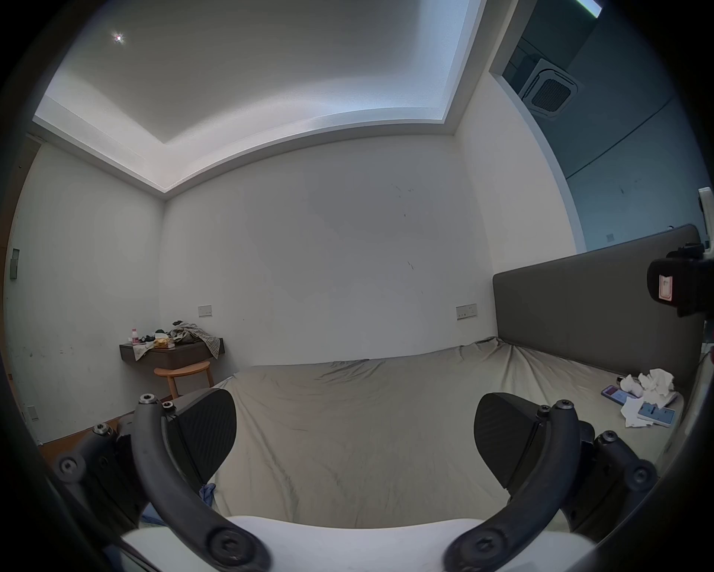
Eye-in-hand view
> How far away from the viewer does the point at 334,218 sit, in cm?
158
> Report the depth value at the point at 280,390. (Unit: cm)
103
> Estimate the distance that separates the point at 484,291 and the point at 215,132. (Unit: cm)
292
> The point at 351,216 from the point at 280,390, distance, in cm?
129
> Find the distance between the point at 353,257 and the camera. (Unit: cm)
155
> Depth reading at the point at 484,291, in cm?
146
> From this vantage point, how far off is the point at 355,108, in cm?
158
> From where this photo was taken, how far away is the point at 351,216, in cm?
157
